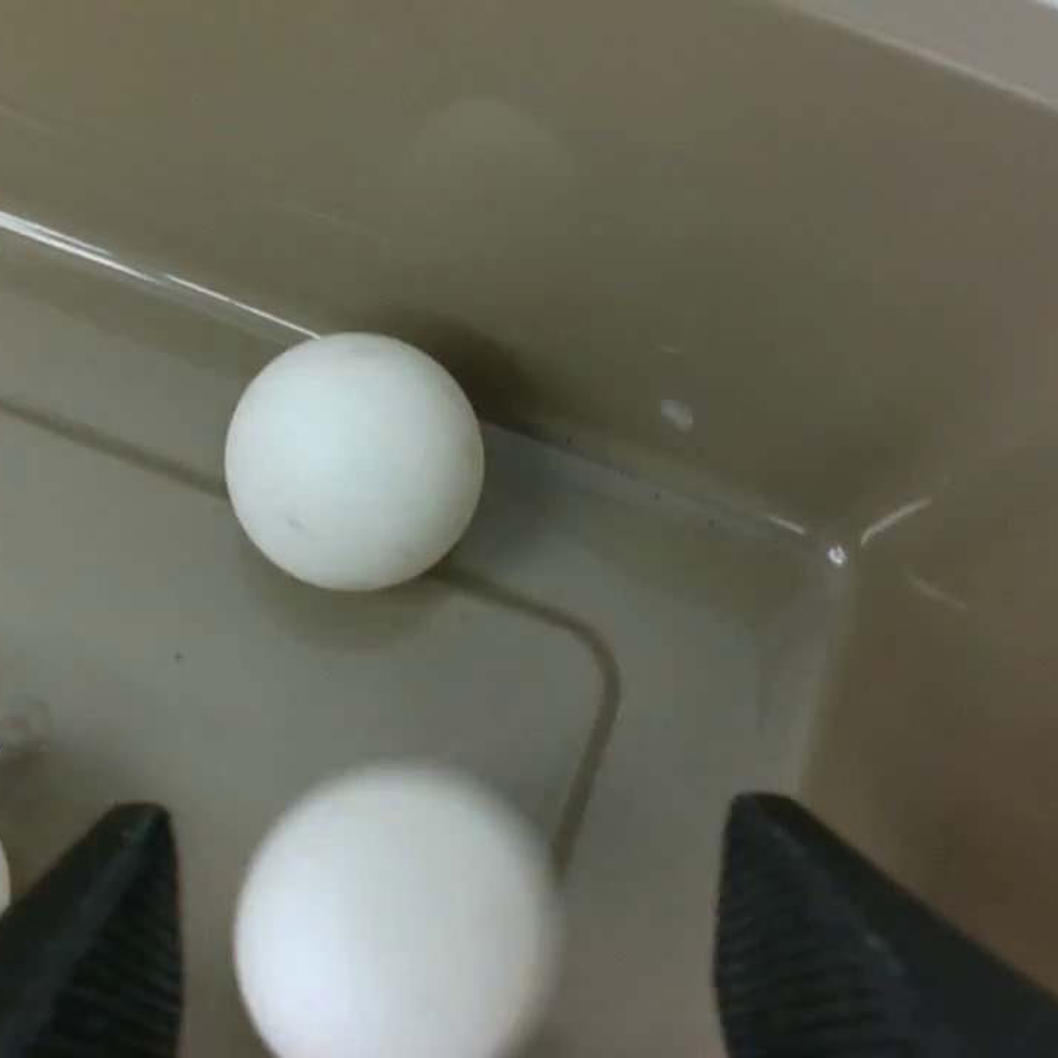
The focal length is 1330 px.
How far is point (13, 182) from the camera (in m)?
0.24
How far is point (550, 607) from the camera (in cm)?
23.0
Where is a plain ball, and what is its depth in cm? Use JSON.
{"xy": [356, 438], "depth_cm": 19.7}
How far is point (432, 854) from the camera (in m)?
0.18
